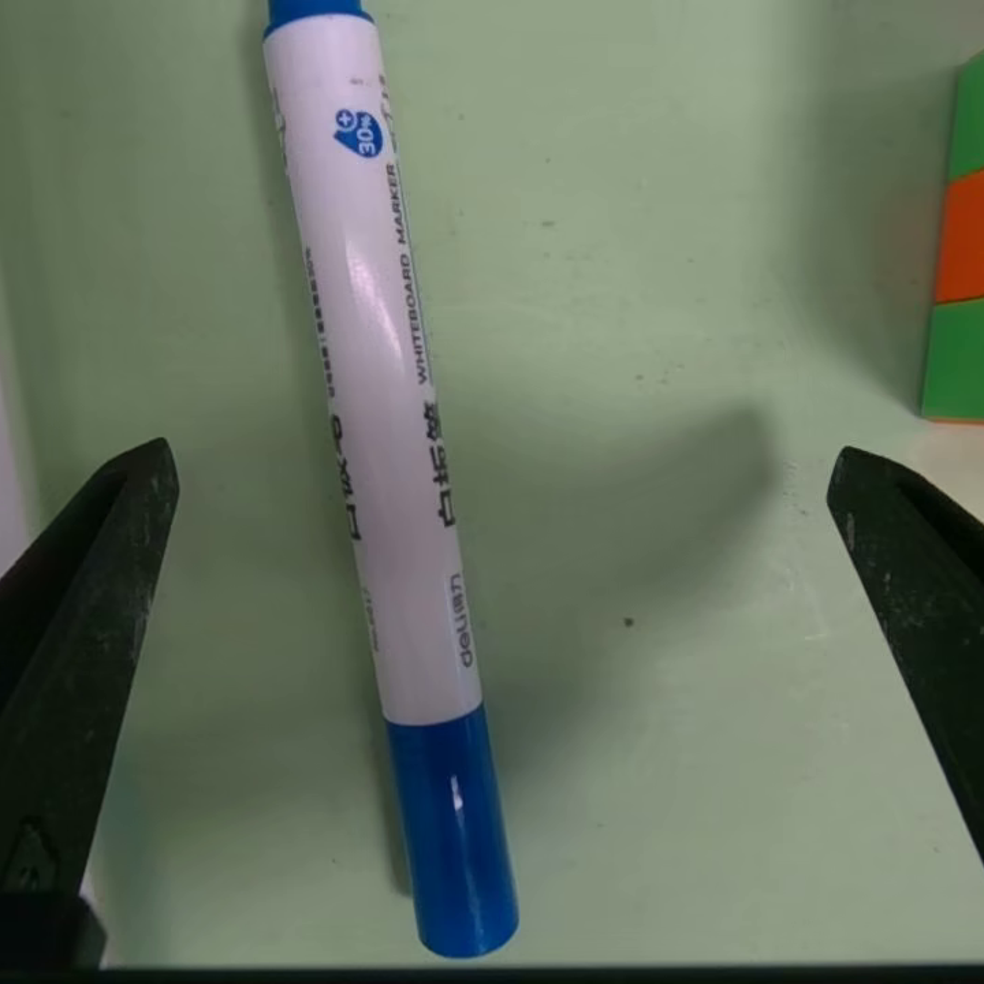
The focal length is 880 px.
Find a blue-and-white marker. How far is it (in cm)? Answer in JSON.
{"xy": [320, 43], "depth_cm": 11.8}
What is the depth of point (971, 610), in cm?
9.0
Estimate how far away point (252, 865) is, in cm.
14.9
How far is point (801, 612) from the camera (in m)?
0.146
